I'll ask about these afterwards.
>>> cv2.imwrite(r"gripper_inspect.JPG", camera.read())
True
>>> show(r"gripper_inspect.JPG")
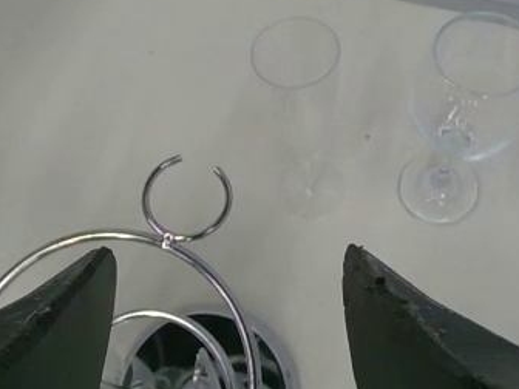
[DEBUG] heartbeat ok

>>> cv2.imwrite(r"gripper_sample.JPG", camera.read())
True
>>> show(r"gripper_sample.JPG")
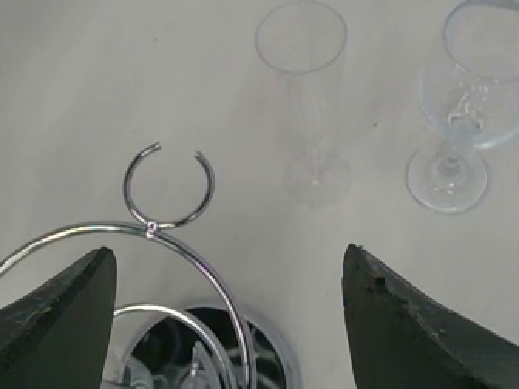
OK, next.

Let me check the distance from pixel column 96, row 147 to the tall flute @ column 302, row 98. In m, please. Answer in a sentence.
They're about 0.272 meters apart.
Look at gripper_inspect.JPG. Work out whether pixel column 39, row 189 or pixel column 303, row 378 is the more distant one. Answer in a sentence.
Pixel column 39, row 189 is farther.
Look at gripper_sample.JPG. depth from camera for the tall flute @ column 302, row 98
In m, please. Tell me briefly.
About 0.385 meters from the camera.
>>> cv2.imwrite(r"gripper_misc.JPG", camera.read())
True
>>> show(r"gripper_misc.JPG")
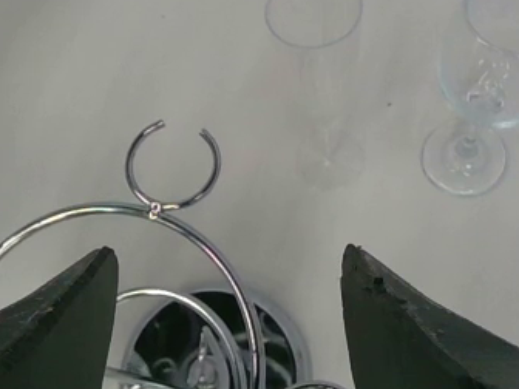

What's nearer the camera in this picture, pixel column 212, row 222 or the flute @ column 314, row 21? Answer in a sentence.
The flute @ column 314, row 21 is in front.
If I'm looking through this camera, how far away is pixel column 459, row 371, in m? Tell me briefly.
Depth: 0.079 meters.
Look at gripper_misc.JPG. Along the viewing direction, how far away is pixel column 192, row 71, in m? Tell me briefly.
Approximately 0.580 meters.
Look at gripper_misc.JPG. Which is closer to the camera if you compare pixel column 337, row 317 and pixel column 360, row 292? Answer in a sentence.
That's pixel column 360, row 292.
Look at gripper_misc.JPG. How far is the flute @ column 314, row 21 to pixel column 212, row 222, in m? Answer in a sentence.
The distance is about 0.215 meters.
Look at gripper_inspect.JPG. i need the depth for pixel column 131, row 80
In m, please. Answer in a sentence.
It's about 0.627 meters away.
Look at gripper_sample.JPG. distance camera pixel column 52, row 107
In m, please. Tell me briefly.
Roughly 0.609 meters.
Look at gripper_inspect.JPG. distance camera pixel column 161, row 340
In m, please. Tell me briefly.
Around 0.495 meters.
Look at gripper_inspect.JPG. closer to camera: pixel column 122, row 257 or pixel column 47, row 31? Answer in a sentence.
Pixel column 122, row 257 sits closer.
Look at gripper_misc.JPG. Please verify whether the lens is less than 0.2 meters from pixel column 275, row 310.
no
